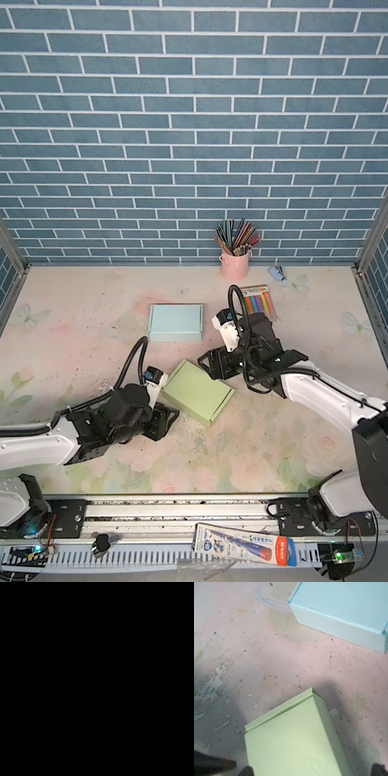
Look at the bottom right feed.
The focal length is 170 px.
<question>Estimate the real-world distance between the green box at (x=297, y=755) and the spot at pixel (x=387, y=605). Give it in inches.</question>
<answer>7.2</answer>
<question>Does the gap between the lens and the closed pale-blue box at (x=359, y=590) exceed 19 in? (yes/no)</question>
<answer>No</answer>
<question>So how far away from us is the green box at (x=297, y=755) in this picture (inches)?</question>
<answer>7.2</answer>
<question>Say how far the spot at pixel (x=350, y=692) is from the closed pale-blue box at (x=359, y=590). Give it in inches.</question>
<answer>4.8</answer>
